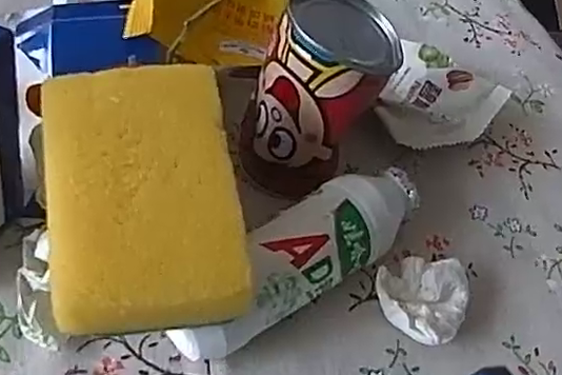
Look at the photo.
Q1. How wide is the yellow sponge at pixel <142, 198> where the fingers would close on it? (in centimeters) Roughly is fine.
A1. 6

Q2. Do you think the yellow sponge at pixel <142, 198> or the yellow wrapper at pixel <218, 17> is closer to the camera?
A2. yellow sponge

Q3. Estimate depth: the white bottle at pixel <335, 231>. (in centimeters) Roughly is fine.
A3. 23

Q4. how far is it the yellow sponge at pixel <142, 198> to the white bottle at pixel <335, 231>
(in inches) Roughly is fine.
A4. 3

